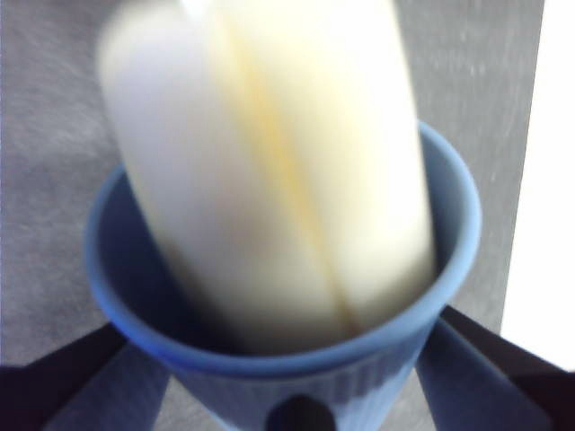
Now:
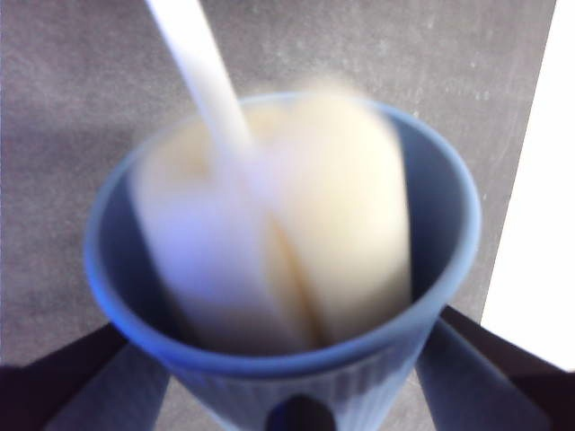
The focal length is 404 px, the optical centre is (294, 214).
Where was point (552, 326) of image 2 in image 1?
out of view
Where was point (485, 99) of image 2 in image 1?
[481, 73]
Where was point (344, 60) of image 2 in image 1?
hidden
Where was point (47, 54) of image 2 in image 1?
out of view
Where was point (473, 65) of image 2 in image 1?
[463, 37]
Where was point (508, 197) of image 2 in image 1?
[520, 176]
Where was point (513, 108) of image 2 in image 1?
[514, 81]
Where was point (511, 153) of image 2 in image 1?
[518, 129]
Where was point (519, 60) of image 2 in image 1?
[515, 31]
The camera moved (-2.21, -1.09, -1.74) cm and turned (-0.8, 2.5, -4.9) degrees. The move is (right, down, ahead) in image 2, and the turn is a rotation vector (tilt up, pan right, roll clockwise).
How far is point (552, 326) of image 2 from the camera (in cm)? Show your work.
Same point in image 1: out of view, so can't triangulate
Depth ≈ 66.5 cm
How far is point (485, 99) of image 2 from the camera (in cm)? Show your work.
Same point in image 1: (481, 73)
Lens distortion: small
Without the rotation = (481, 73) rotated by (0.8, -2.5, 4.9) degrees = (472, 85)
Disparity in y = 85 - 99 = -14 px
Pixels from centre = 85 - 214 = -129 px
Depth = (focal length × move down - pixels from centre × move ahead) / disparity = (404 × (-1.09) - (-129) × (-1.74)) / (-14) = (-440.36 - 224.46) / (-14) = -664.82 / (-14) = 47.5 cm
